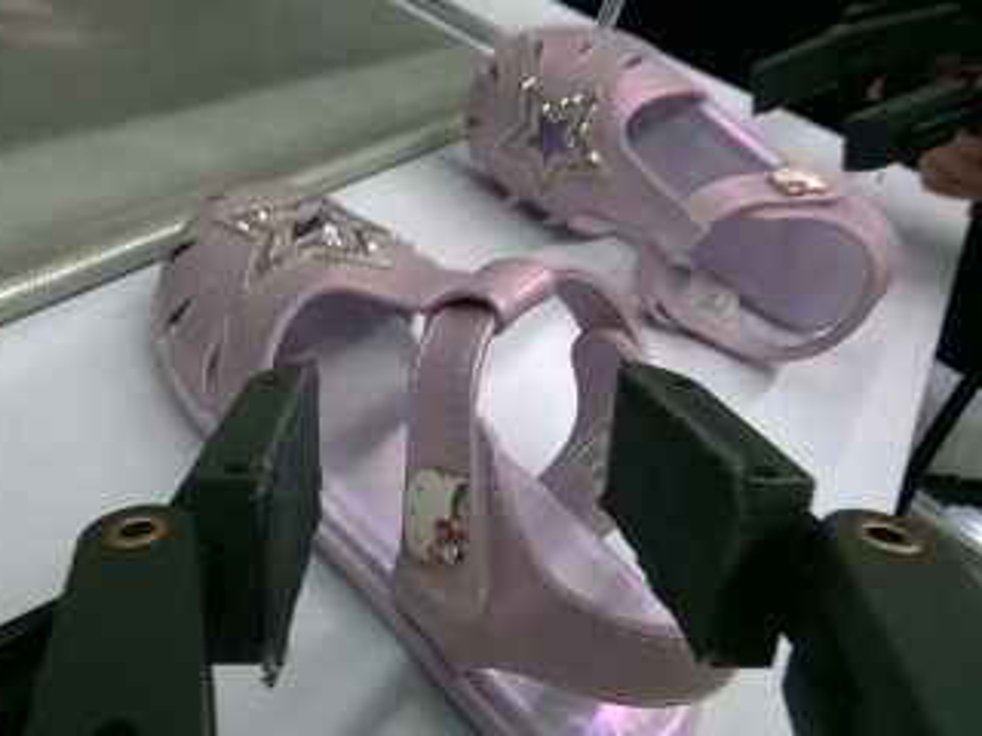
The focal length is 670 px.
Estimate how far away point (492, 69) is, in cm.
25.9
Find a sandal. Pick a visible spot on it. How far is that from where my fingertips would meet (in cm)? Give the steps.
Where the fingertips would meet: at (464, 412), depth ≈ 11.4 cm
Sandal: at (532, 621), depth ≈ 10.6 cm
Forward = object depth - fingertip depth = 10.6 - 11.4 = -0.8 cm
Right of the fingertips ≈ 1.0 cm
Down from the fingertips ≈ 3.3 cm
Total distance = sqrt(forward^2 + right^2 + down^2) = sqrt((-0.8)^2 + 1.0^2 + 3.3^2) = 3.5 cm
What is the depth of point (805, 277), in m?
0.250
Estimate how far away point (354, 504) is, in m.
0.153
